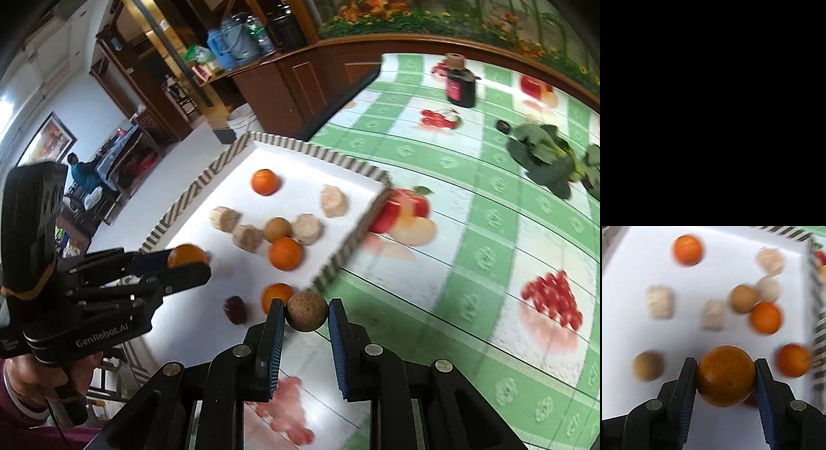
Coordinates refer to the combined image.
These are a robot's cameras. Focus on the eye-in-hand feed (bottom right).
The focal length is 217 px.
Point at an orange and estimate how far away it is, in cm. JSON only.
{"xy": [726, 376], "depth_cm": 10.3}
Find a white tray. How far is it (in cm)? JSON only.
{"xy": [643, 238], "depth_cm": 23.0}
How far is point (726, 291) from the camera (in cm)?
22.0
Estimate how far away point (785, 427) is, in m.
0.071
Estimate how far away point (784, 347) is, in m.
0.184
